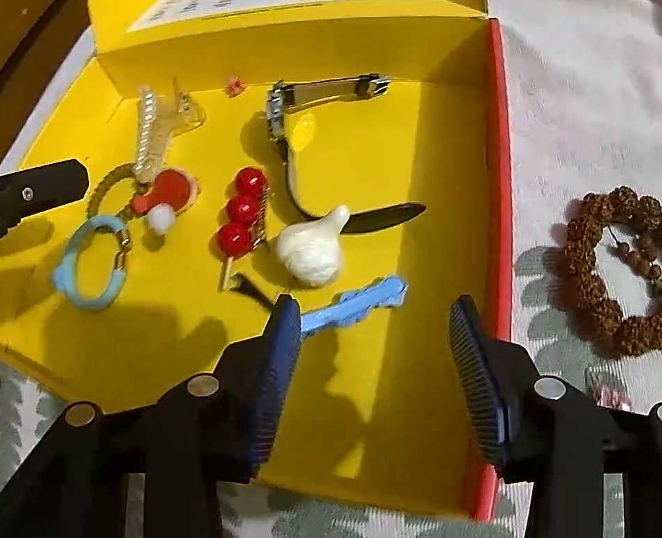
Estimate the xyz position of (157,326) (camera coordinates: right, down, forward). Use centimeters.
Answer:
(-9.8, 3.5, 22.8)

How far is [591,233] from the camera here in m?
0.18

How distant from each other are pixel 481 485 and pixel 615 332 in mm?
105

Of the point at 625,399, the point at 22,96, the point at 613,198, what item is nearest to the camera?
the point at 625,399

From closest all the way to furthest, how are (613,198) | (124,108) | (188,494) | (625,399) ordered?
(188,494)
(625,399)
(613,198)
(124,108)

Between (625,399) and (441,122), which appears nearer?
(625,399)

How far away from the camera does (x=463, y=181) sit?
22.3 cm

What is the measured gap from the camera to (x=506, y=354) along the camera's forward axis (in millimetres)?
90

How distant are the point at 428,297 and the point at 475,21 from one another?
16.5 centimetres

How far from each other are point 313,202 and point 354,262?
0.148 feet

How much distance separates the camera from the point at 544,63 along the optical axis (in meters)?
0.24

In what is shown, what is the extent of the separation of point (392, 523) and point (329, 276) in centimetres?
11.7

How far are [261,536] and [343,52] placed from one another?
0.951 ft

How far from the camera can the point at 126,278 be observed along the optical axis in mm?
249

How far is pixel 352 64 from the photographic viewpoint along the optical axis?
264 mm

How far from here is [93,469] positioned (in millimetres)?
62

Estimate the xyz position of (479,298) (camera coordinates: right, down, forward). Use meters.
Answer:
(0.069, 0.015, 0.194)

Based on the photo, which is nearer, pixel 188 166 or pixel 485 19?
pixel 485 19

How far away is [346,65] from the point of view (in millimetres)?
267

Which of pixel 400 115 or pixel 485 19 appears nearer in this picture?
pixel 485 19

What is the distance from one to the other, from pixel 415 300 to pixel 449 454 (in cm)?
7.4

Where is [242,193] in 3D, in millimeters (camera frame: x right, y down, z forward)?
(-49, -41, 232)

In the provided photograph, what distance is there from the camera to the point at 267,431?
0.279 ft
